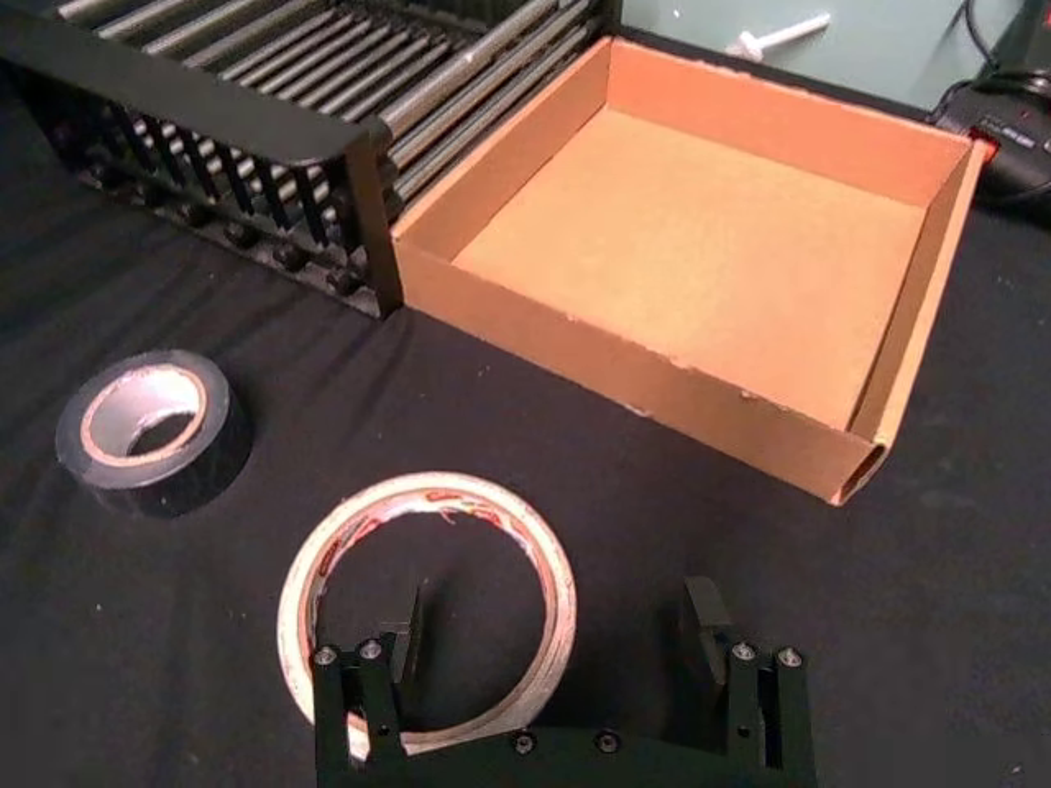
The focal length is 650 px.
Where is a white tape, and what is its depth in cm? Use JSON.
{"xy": [429, 491], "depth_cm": 22.9}
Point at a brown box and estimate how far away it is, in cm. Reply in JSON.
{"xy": [690, 248], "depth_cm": 31.3}
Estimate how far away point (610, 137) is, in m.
0.369
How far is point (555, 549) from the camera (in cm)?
21.5
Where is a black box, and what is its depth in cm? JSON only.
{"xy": [197, 91], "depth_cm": 23.7}
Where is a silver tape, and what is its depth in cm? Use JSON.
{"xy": [224, 442], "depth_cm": 22.2}
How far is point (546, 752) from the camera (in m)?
0.118
